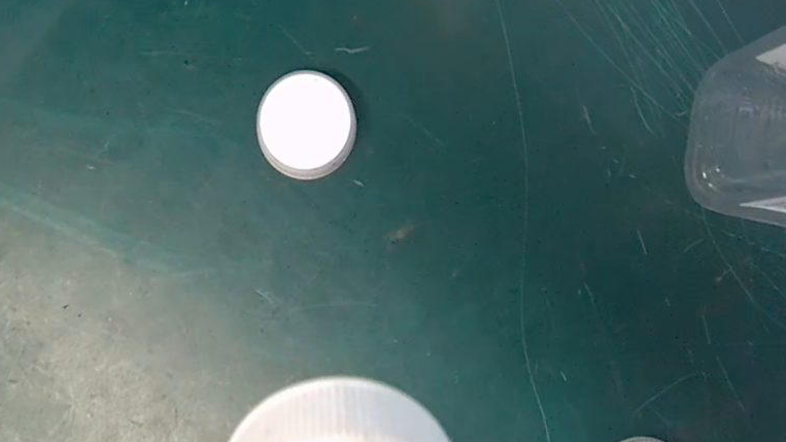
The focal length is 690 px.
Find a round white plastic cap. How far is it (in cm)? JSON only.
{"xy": [306, 121], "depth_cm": 28.4}
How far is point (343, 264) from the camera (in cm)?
28.2
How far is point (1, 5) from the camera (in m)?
0.30
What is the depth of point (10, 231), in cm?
28.4
